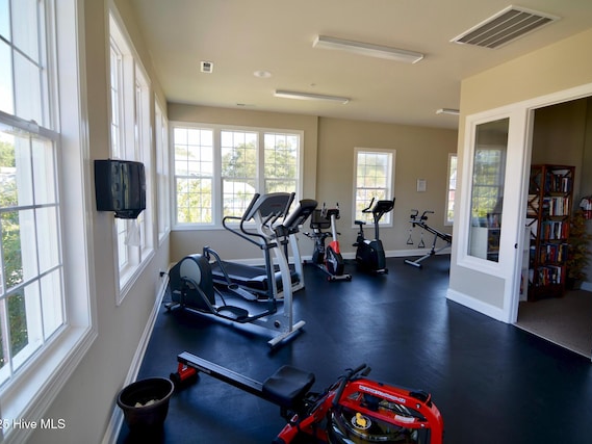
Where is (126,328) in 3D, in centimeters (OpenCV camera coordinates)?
(-123, 77, 239)

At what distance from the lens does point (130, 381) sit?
2421 millimetres

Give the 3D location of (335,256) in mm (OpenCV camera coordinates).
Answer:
(658, 568, 5388)

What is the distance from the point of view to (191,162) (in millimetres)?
5982

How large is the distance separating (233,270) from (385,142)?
4.38 metres

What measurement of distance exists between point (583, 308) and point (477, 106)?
288 centimetres

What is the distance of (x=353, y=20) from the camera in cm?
274

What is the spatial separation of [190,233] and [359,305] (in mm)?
3395

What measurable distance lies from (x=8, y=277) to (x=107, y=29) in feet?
5.03

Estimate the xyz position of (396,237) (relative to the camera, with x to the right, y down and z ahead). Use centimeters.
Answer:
(231, 36, 738)

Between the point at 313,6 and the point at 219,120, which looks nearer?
the point at 313,6

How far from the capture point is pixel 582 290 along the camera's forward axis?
4.75m

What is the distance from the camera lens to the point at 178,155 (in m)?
5.89

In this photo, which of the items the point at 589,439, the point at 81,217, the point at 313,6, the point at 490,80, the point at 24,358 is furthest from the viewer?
the point at 490,80

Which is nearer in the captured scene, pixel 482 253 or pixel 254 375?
pixel 254 375

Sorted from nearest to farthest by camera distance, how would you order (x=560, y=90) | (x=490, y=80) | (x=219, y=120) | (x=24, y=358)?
(x=24, y=358) < (x=560, y=90) < (x=490, y=80) < (x=219, y=120)

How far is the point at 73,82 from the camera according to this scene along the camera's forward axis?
1.47 m

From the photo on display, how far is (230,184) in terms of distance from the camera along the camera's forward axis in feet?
20.3

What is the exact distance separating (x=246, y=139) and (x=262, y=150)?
14.4 inches

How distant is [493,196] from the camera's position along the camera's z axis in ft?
12.8

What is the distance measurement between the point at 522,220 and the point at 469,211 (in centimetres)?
67

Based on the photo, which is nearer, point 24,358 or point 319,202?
point 24,358

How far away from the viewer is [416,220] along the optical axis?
23.7ft
